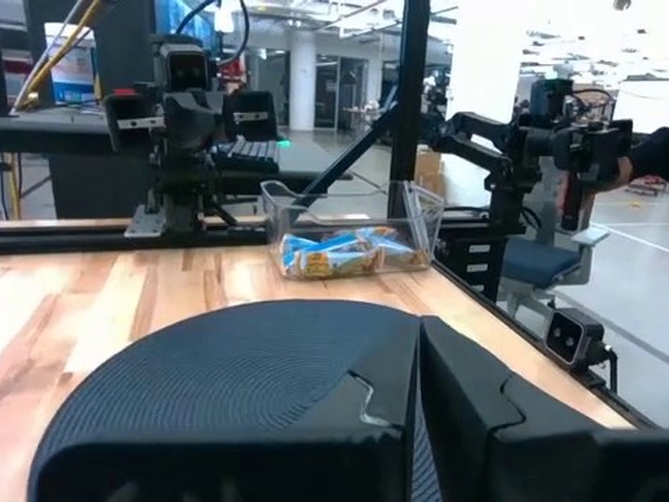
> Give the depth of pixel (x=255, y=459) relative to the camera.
Roughly 3.5 cm.
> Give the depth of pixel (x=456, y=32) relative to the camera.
Roughly 397.7 cm.
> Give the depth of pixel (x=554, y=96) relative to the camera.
Roughly 94.8 cm.
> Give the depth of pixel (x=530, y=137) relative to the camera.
Roughly 97.1 cm.
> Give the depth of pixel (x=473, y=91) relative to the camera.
Roughly 408.6 cm.
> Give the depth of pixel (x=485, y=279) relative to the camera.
Roughly 113.9 cm.
